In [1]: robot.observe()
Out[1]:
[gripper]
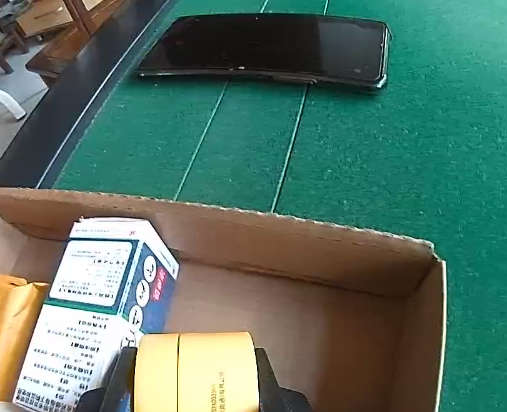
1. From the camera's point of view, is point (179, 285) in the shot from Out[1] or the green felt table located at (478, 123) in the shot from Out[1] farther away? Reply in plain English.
Between point (179, 285) in the shot from Out[1] and the green felt table located at (478, 123) in the shot from Out[1], the one that lies farther from the camera is the green felt table located at (478, 123) in the shot from Out[1].
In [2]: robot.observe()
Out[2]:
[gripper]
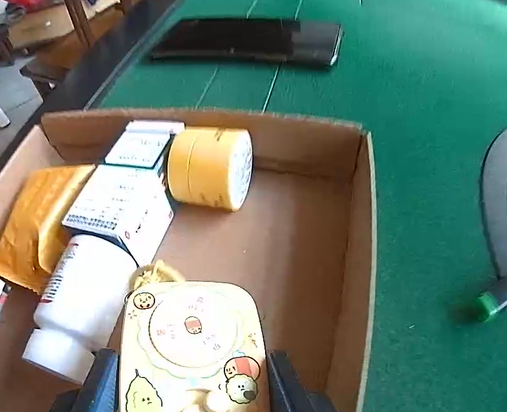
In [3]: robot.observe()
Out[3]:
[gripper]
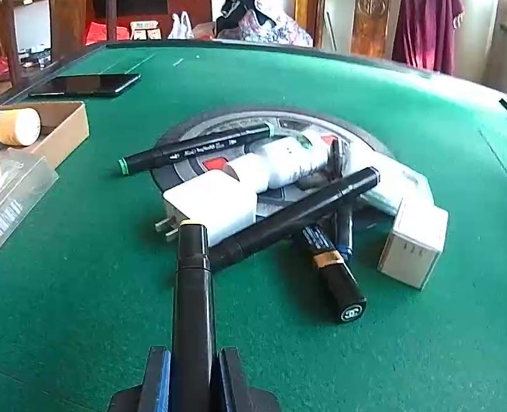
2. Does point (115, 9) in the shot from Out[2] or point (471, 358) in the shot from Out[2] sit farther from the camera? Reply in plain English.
From the camera's viewpoint, the farther of point (115, 9) in the shot from Out[2] and point (471, 358) in the shot from Out[2] is point (115, 9) in the shot from Out[2].
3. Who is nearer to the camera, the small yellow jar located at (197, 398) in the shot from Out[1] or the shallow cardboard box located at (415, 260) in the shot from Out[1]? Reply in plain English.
Between the small yellow jar located at (197, 398) in the shot from Out[1] and the shallow cardboard box located at (415, 260) in the shot from Out[1], the one closer to the camera is the small yellow jar.
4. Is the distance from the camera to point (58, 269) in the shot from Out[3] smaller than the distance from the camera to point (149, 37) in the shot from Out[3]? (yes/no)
Yes.
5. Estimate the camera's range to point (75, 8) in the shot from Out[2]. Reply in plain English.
The depth at point (75, 8) in the shot from Out[2] is 25.2 inches.
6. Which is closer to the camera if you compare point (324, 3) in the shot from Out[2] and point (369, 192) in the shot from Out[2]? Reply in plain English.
Between point (324, 3) in the shot from Out[2] and point (369, 192) in the shot from Out[2], the lens is nearest to point (369, 192) in the shot from Out[2].
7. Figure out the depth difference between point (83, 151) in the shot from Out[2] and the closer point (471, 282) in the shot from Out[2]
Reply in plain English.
From the viewpoint, point (83, 151) in the shot from Out[2] is farther than point (471, 282) in the shot from Out[2] by approximately 2.5 inches.
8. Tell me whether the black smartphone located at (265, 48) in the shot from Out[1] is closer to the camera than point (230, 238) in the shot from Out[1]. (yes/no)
No.
